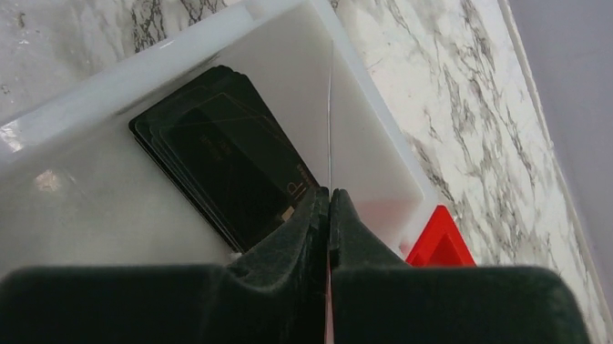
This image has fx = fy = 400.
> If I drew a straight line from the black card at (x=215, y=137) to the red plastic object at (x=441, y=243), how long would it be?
117 millimeters
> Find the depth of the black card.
184 millimeters
